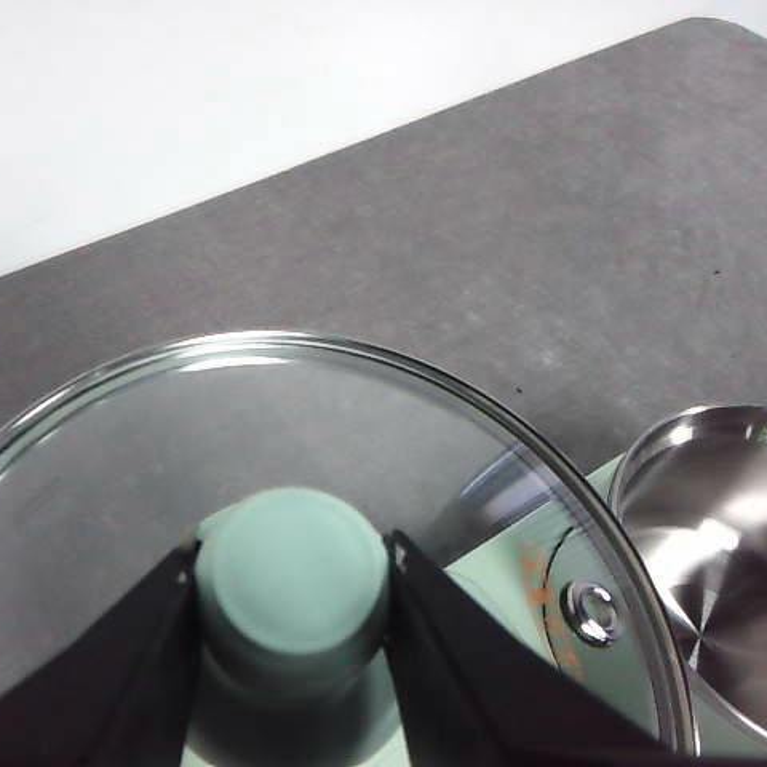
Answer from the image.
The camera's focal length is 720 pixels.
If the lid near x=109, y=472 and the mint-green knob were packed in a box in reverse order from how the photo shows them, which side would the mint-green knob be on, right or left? Left.
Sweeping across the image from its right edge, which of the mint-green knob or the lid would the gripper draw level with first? The mint-green knob.
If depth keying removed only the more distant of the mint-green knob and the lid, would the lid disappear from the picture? Yes.
